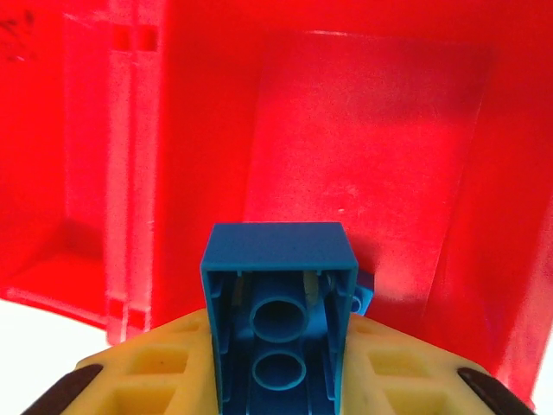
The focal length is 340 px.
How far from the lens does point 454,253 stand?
5.68 inches

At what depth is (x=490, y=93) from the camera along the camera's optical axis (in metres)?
0.133

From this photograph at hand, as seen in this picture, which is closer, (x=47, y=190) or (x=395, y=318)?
(x=395, y=318)

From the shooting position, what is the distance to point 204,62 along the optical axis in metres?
0.113

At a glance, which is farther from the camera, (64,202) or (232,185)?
(64,202)

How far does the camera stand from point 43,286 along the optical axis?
0.188 m

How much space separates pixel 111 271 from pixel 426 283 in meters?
0.135

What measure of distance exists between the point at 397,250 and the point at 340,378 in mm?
98

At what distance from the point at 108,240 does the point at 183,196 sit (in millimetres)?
28

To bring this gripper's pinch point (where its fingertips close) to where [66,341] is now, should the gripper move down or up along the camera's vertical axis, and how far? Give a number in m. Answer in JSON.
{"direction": "down", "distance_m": 0.065}

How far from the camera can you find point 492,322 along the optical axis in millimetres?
99

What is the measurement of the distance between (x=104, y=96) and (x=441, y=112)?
0.175 meters

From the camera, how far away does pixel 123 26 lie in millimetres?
94

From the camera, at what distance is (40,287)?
0.612ft

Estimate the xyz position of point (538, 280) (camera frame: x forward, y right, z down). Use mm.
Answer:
(81, 64, 18)

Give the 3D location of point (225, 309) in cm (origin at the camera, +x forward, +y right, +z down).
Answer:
(7.9, -1.1, 2.4)

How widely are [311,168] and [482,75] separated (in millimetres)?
80

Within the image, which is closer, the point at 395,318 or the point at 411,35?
the point at 411,35

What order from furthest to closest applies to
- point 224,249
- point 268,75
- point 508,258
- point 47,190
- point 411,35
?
point 47,190 → point 268,75 → point 411,35 → point 508,258 → point 224,249

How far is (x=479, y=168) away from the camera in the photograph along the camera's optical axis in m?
0.131

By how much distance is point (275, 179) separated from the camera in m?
0.170

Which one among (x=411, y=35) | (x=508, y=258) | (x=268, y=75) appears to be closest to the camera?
(x=508, y=258)

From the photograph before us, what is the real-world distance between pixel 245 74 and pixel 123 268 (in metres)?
0.092

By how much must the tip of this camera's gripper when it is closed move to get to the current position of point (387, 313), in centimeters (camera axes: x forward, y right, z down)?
(7.3, 5.4, 1.9)

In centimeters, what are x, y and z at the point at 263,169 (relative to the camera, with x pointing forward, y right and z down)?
(17.0, -0.6, -1.9)

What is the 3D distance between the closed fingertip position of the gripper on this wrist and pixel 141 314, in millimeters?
50

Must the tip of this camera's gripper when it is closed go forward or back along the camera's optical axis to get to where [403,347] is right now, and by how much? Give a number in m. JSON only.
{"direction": "back", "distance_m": 0.023}
